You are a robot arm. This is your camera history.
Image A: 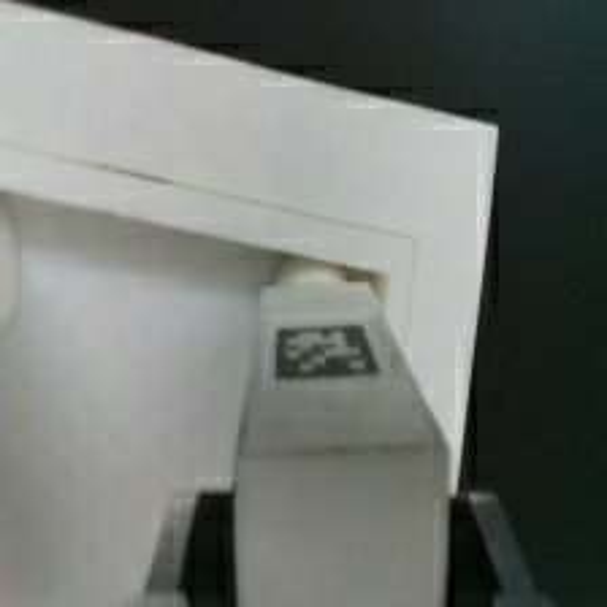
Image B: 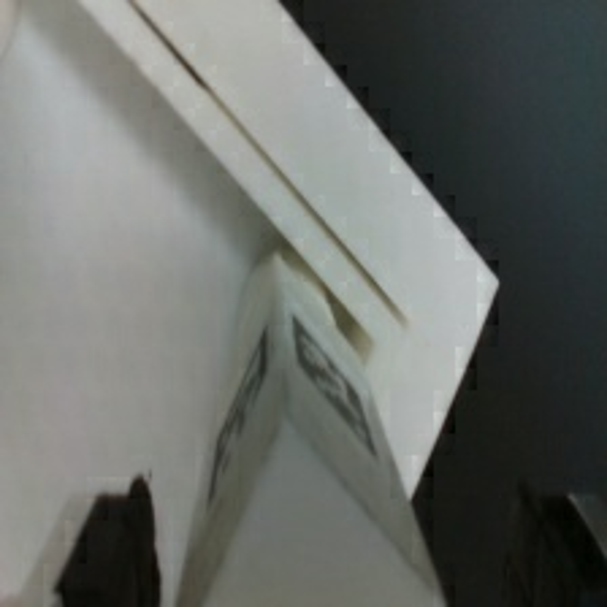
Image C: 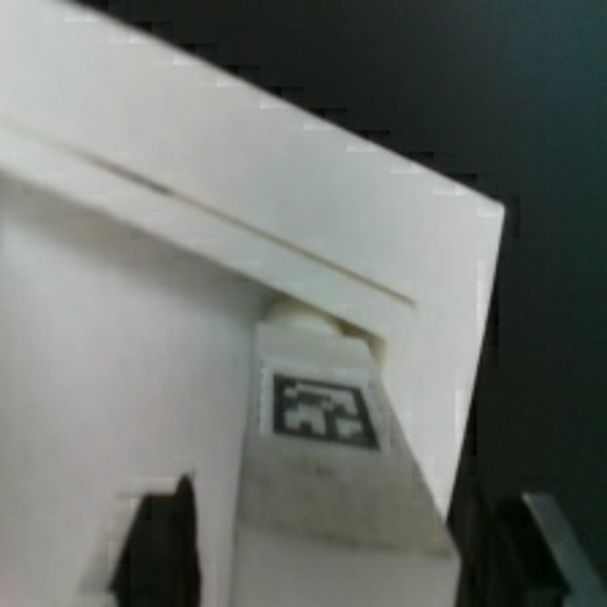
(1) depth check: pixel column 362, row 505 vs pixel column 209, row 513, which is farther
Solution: pixel column 209, row 513
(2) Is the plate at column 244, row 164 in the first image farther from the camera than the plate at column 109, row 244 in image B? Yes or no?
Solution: no
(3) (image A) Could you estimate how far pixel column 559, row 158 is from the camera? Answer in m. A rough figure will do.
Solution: about 0.15 m
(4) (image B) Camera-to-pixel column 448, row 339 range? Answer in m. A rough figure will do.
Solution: about 0.13 m
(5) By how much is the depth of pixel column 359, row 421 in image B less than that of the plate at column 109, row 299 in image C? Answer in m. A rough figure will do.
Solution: 0.05 m
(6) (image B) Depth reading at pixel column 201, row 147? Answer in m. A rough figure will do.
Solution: about 0.14 m
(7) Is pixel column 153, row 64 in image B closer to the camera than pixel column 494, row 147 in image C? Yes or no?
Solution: yes
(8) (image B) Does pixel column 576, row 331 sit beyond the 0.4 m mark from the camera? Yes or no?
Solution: no
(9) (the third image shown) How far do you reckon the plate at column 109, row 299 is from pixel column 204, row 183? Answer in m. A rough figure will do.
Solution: about 0.05 m
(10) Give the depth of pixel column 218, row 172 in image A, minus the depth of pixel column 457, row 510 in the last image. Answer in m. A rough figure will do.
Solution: -0.04 m
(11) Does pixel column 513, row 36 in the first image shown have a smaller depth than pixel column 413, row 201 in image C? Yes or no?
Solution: no
